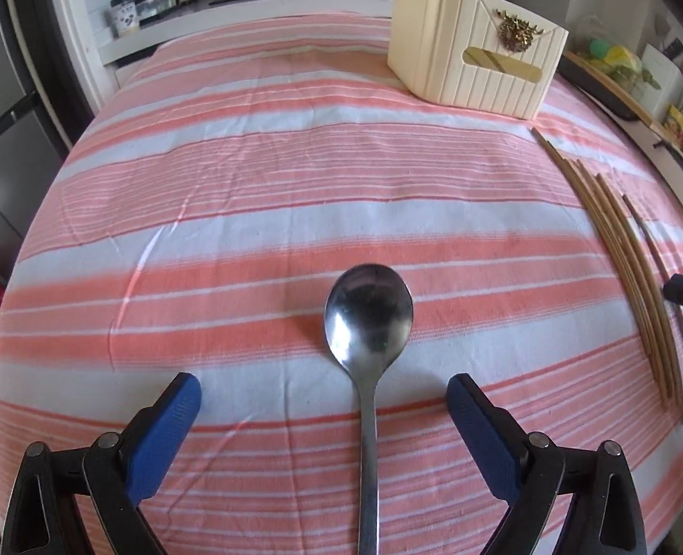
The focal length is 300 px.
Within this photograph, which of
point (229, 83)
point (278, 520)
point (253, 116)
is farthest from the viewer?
point (229, 83)

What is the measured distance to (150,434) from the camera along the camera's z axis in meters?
0.07

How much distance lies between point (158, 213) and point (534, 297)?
21.9 centimetres

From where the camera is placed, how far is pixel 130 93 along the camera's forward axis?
0.26 metres

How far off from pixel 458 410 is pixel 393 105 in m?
0.23

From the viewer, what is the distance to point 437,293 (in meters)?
0.14

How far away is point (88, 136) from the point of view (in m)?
0.21

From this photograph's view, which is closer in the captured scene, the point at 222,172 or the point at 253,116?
the point at 222,172

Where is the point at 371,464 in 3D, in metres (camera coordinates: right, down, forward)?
(0.012, 0.069, 0.096)

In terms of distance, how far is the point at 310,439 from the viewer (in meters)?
0.10

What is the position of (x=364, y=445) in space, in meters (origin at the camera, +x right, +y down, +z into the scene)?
(0.009, 0.062, 0.100)

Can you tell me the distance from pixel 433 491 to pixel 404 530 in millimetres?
20

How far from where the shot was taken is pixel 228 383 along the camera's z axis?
11.0 cm

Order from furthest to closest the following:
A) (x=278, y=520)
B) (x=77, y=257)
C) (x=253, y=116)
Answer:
(x=253, y=116) > (x=77, y=257) > (x=278, y=520)

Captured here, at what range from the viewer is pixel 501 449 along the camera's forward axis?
0.216 feet

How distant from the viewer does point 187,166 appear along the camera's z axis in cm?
17.5

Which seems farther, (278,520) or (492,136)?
(492,136)

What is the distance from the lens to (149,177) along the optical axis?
0.17 metres

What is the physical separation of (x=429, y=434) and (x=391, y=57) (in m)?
0.35

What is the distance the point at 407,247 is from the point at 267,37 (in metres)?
0.43

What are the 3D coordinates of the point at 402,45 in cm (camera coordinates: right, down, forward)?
(6.6, -23.9, 23.7)

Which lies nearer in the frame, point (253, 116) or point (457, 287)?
point (457, 287)

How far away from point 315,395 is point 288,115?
7.87 inches
